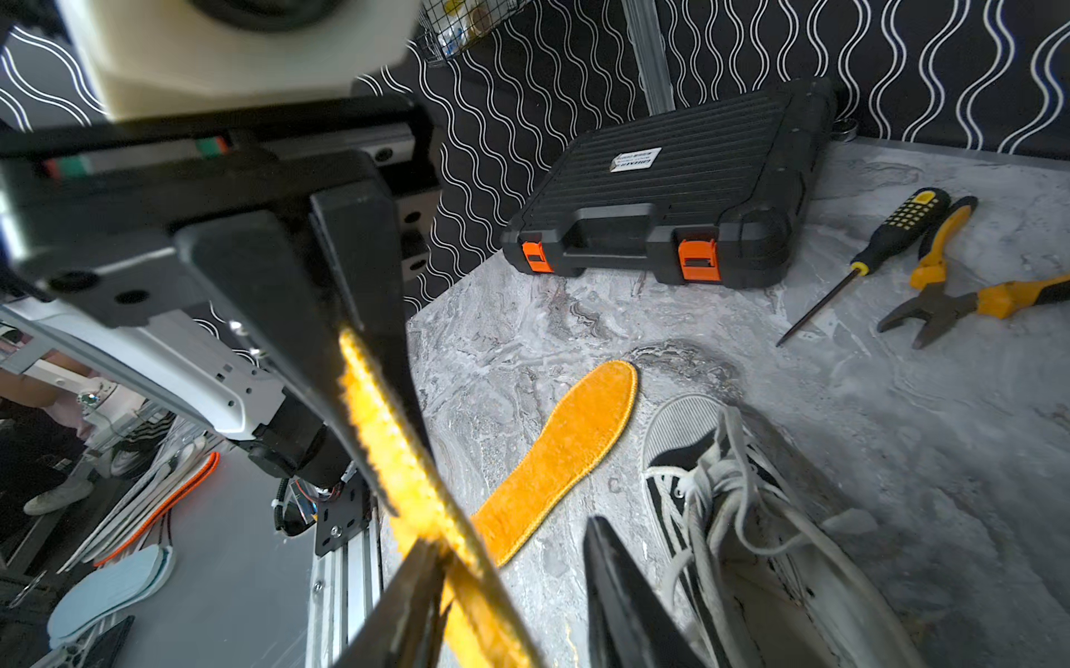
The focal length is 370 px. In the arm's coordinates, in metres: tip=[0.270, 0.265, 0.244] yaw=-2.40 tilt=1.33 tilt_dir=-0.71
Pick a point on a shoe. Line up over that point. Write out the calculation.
Shoe: pixel (786, 604)
Going straight down, the gripper lands: below the image
Error right in the image ~ 0.074 m
Error up in the image ~ 0.027 m
Image right, in the arm's axes = (cos(yaw), sin(yaw)) = (cos(-2.40), sin(-2.40)) = (-0.737, -0.675)
Image up, in the arm's axes = (-sin(yaw), cos(yaw)) = (0.675, -0.737)
Move = error right * image right + error up * image up = 0.074 * (-0.737, -0.675) + 0.027 * (0.675, -0.737) = (-0.036, -0.070) m
New position = tip + move = (0.270, 0.265) + (-0.036, -0.070) = (0.234, 0.195) m
Length of the move = sqrt((-0.036)**2 + (-0.070)**2) = 0.079 m
Lined up to begin with (within 0.02 m)? 0.079 >= 0.02, so no
